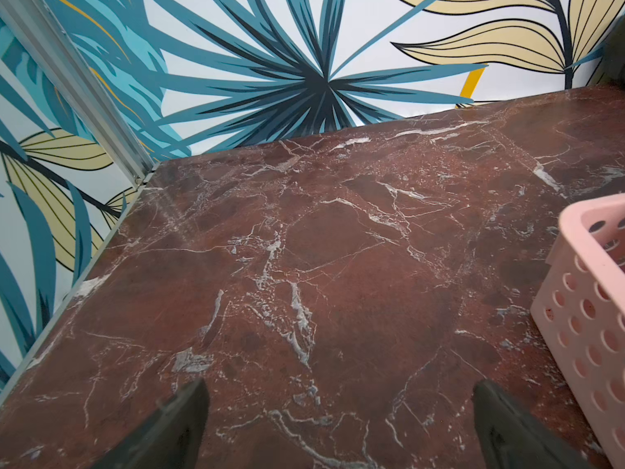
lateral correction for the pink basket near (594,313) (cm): right 11.4
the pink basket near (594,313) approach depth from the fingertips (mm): 33
